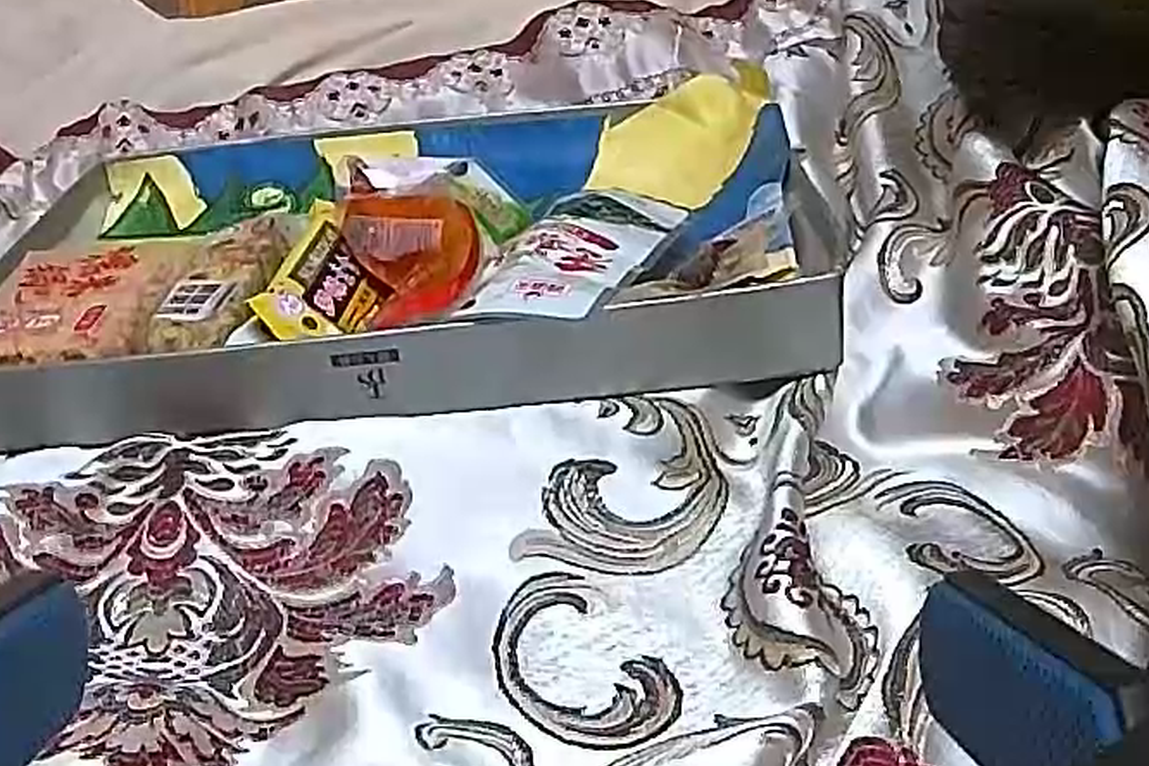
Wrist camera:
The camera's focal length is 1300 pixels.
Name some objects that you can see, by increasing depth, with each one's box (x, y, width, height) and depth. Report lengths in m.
1. snack packet: [631, 183, 168, 112]; 0.452 m
2. snack packet: [252, 204, 133, 136]; 0.484 m
3. snack packet: [454, 190, 233, 127]; 0.490 m
4. snack packet: [141, 214, 157, 140]; 0.501 m
5. yellow cloth: [588, 62, 181, 148]; 0.636 m

